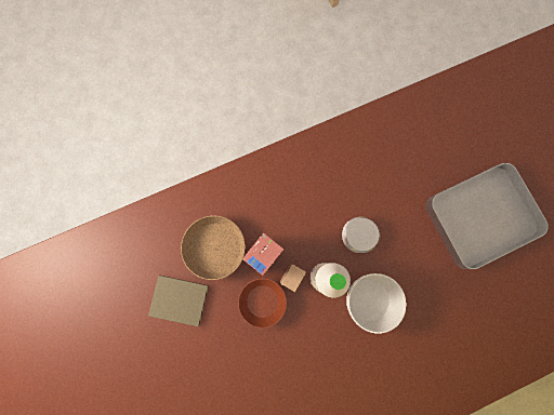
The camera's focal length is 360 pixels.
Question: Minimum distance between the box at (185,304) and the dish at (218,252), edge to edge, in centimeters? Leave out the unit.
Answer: 2.2

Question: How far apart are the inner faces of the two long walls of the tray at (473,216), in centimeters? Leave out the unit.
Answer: 18.8

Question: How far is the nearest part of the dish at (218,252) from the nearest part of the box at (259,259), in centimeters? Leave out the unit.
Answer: 1.0

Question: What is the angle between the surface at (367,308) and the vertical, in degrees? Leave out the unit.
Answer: 90

